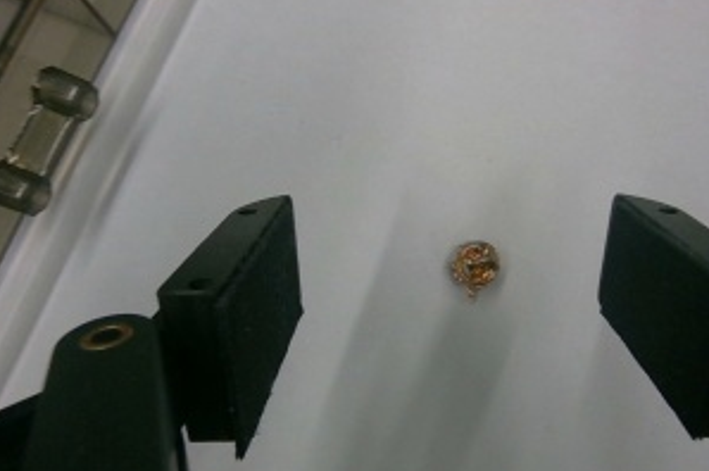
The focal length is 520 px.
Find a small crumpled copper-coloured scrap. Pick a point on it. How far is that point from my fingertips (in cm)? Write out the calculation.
Where the fingertips would meet: at (462, 263), depth ≈ 11.2 cm
Small crumpled copper-coloured scrap: at (474, 265), depth ≈ 14.0 cm
Forward = object depth - fingertip depth = 14.0 - 11.2 = 2.8 cm
Right of the fingertips ≈ 0.6 cm
Down from the fingertips ≈ 0.1 cm
Straight-line distance = √(forward² + right² + down²) = √(2.8² + 0.6² + 0.1²) = 2.9 cm
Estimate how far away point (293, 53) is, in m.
0.148
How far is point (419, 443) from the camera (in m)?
0.135
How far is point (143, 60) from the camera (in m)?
0.144
